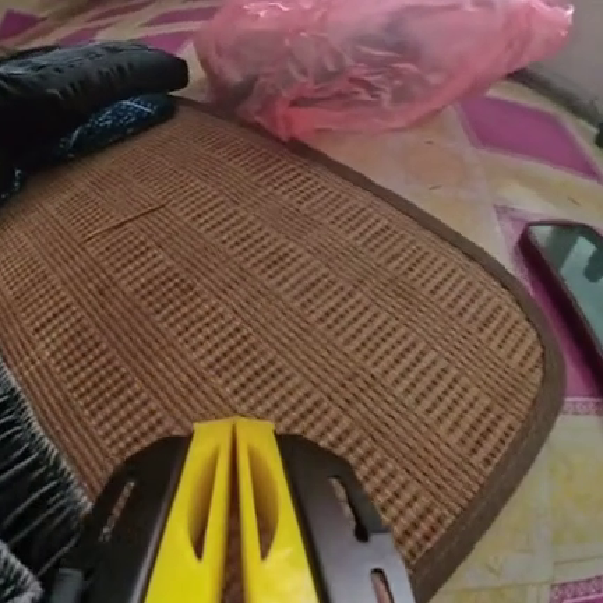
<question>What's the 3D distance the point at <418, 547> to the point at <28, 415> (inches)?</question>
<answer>around 8.3 inches</answer>
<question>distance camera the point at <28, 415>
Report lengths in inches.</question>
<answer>around 6.9 inches</answer>
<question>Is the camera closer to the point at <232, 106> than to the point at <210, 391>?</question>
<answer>no</answer>
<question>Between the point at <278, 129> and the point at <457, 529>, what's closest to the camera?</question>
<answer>the point at <457, 529></answer>
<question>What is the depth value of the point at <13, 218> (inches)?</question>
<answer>around 11.1 inches</answer>
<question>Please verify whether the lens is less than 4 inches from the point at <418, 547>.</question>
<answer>no</answer>
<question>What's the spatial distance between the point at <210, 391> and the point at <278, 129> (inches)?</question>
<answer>around 10.2 inches</answer>
